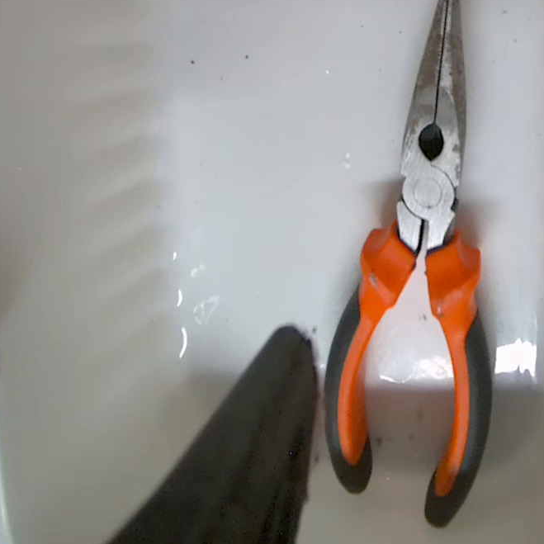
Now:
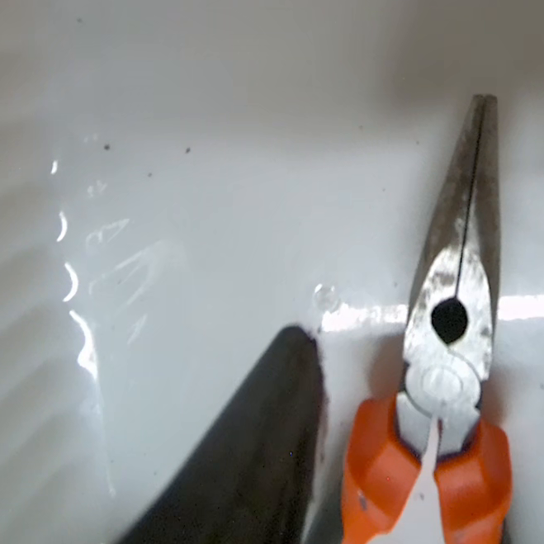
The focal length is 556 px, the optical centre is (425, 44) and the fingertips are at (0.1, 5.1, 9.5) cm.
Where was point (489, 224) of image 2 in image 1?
[457, 68]
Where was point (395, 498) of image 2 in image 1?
[397, 279]
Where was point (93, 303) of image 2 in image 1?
[184, 182]
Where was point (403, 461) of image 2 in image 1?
[402, 252]
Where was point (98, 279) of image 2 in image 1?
[188, 163]
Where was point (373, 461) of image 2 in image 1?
[380, 252]
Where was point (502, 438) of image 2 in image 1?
[476, 251]
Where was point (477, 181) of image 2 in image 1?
[447, 38]
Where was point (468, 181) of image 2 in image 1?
[441, 38]
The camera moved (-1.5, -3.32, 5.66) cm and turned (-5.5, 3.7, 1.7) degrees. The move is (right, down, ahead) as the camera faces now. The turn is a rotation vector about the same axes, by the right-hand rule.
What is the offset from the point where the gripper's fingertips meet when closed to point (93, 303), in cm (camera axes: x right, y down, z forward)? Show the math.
Same point in image 1: (184, 182)
Lens distortion: small
With the camera's turn undone = (184, 182) rotated by (5.5, -3.7, -1.7) degrees = (149, 137)
Disparity in y = 137 - 303 = -166 px
Pixels from centre = 137 - 44 = 93 px
Depth = (focal length × move down - pixels from centre × move ahead) / disparity = (556 × (-3.32) - 93 × 5.66) / (-166) = (-1845.92 - 526.38) / (-166) = -2372.3 / (-166) = 14.3 cm
Right of the camera ≈ -8.6 cm
Down from the camera ≈ 6.2 cm
From the fingertips = (right, down, depth) - fingertips = (-8.6, 6.2, 14.3) - (0.1, 5.1, 9.5) = (-8.7, 1.1, 4.8) cm
Between the fingers? no
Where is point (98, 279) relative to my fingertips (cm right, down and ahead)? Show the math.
Same point in image 1: (188, 163)
Lens distortion: small
With the camera's turn undone = (188, 163) rotated by (5.5, -3.7, -1.7) degrees = (152, 118)
Disparity in y = 118 - 279 = -161 px
Pixels from centre = 118 - 44 = 74 px
Depth = (focal length × move down - pixels from centre × move ahead) / disparity = (556 × (-3.32) - 74 × 5.66) / (-161) = (-1845.92 - 418.84) / (-161) = -2264.76 / (-161) = 14.1 cm
Right of the camera ≈ -8.3 cm
Down from the camera ≈ 5.6 cm
From the fingertips = (right, down, depth) - fingertips = (-8.3, 5.6, 14.1) - (0.1, 5.1, 9.5) = (-8.4, 0.5, 4.6) cm
Between the fingers? no
